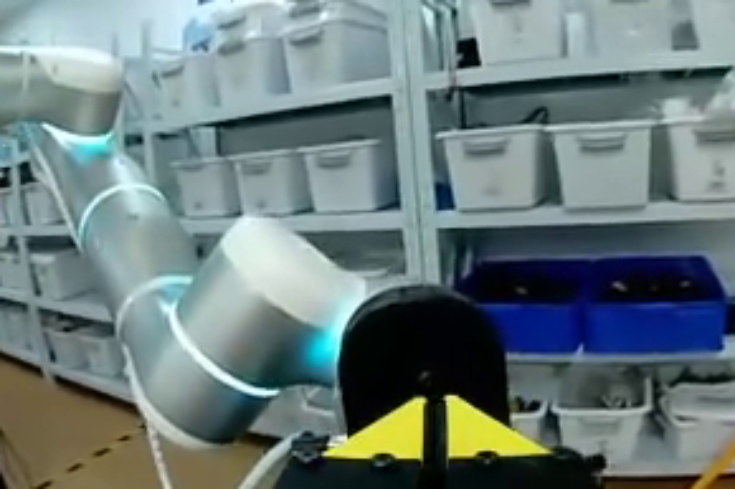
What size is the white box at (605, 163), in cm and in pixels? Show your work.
Real size ≈ 24.8 cm
Edges: (558, 163), (650, 163)
Size in the image = 650 - 558 = 92 px
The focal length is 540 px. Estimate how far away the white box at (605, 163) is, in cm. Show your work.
Depth = focal length * real size / size in the image = 540 * 24.8 / 92 = 145.6 cm
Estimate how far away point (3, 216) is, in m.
2.59
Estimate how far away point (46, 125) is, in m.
0.47
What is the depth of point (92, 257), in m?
0.40
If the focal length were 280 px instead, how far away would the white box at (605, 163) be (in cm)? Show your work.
Depth = focal length * real size / size in the image = 280 * 24.8 / 92 = 75.5 cm
